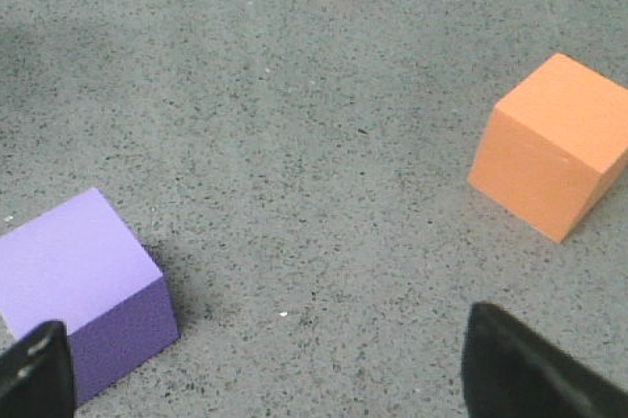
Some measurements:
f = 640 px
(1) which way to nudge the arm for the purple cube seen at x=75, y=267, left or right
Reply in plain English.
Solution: Left, judging by the image.
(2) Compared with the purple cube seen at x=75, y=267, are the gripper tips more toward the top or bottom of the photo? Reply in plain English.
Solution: The gripper tips are closer to the bottom edge than the purple cube seen at x=75, y=267.
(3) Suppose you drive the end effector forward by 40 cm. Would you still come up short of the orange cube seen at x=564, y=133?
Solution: No
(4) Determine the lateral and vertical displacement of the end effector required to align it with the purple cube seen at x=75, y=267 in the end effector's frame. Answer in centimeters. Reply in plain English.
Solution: You'd move 8 cm to the left and 6 cm down.
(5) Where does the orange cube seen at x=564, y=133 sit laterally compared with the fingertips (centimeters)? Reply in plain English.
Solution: Should be 14 cm to the right.
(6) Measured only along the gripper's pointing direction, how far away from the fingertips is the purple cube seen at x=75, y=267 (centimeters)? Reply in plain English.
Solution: Approx. 14 cm.
